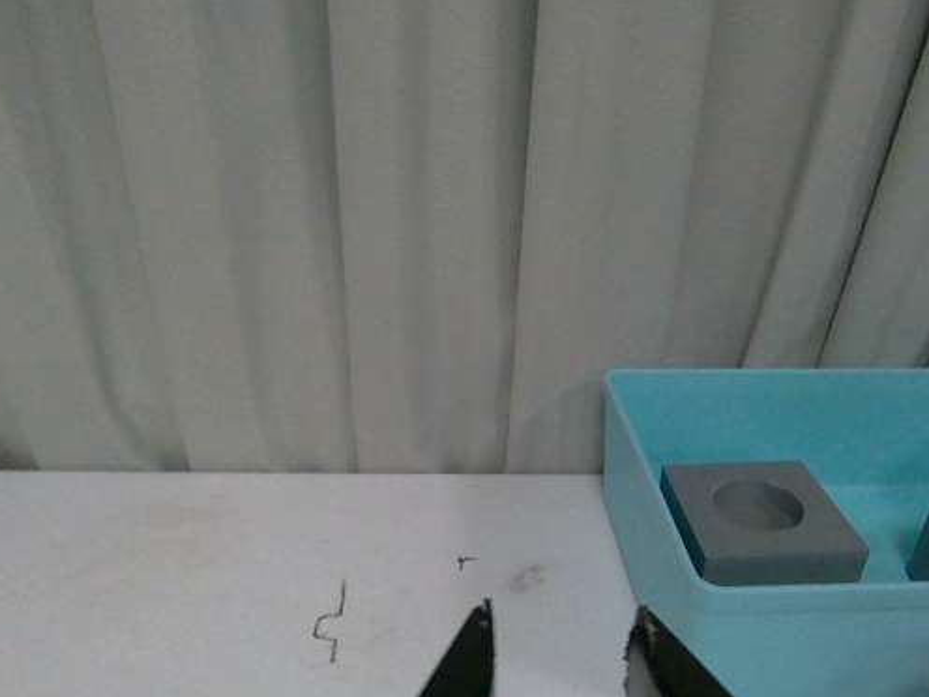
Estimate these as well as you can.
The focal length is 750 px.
1. How far ahead of your fingertips is the blue box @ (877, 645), counting only the way the gripper faces (millimeters)? A rough figure will do.
187
2. Lateral shift needed to align the end effector with the blue box (millimeters)? A rough figure will do. Count left as positive.
-184
